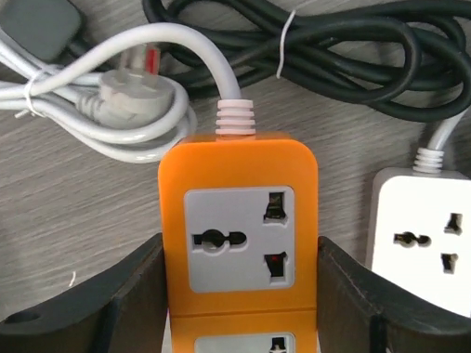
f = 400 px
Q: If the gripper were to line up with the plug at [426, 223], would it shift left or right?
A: Going by the photo, right.
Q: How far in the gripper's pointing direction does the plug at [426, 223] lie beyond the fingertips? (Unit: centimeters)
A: 2.8 cm from the fingertips.
